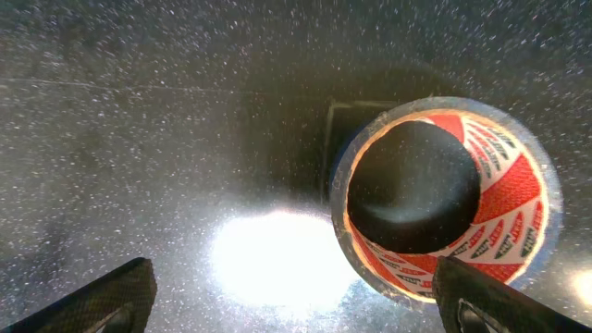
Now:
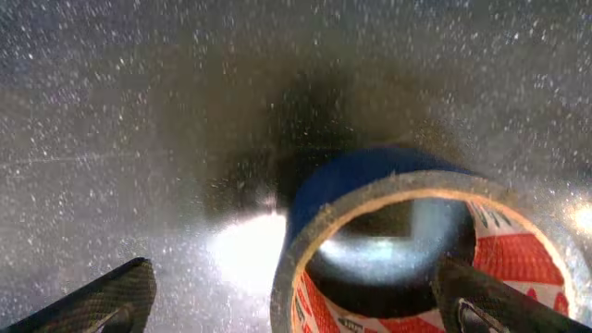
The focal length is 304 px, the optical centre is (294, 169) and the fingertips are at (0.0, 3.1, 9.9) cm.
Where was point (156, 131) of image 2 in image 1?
[249, 76]
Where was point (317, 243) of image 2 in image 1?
[374, 138]
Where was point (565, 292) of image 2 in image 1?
[541, 199]
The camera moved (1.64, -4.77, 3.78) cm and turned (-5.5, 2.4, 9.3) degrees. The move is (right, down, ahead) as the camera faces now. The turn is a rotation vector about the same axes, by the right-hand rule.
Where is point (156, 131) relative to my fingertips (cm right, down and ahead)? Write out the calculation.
Match in image 1: (249, 76)
Lens distortion: small
Without the rotation = (249, 76) rotated by (5.5, -2.4, -9.3) degrees = (217, 52)
Disparity in y = 52 - 131 = -79 px
Pixels from centre = 52 - 169 = -117 px
Depth = (focal length × move down - pixels from centre × move ahead) / disparity = (304 × (-4.77) - (-117) × 3.78) / (-79) = (-1450.08 - (-442.26)) / (-79) = -1007.82 / (-79) = 12.8 cm
Right of the camera = (x - centre x) × depth / focal length = (156 - 294) × 12.8 / 304 = -5.8 cm
Down from the camera = (y - centre y) × depth / focal length = (131 - 169) × 12.8 / 304 = -1.6 cm
From the fingertips = (right, down, depth) - fingertips = (-5.8, -1.6, 12.8) - (0.0, 3.1, 9.9) = (-5.8, -4.7, 2.9) cm
Would the fingertips close on that exact spot? no
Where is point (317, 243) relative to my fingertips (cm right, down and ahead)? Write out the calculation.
Match in image 1: (374, 138)
Lens distortion: small
Without the rotation = (374, 138) rotated by (5.5, -2.4, -9.3) degrees = (353, 97)
Disparity in y = 97 - 243 = -146 px
Pixels from centre = 97 - 169 = -72 px
Depth = (focal length × move down - pixels from centre × move ahead) / disparity = (304 × (-4.77) - (-72) × 3.78) / (-146) = (-1450.08 - (-272.16)) / (-146) = -1177.92 / (-146) = 8.1 cm
Right of the camera = (x - centre x) × depth / focal length = (317 - 294) × 8.1 / 304 = 0.6 cm
Down from the camera = (y - centre y) × depth / focal length = (243 - 169) × 8.1 / 304 = 2.0 cm
From the fingertips = (right, down, depth) - fingertips = (0.6, 2.0, 8.1) - (0.0, 3.1, 9.9) = (0.6, -1.1, -1.8) cm
Would the fingertips close on that exact spot? no
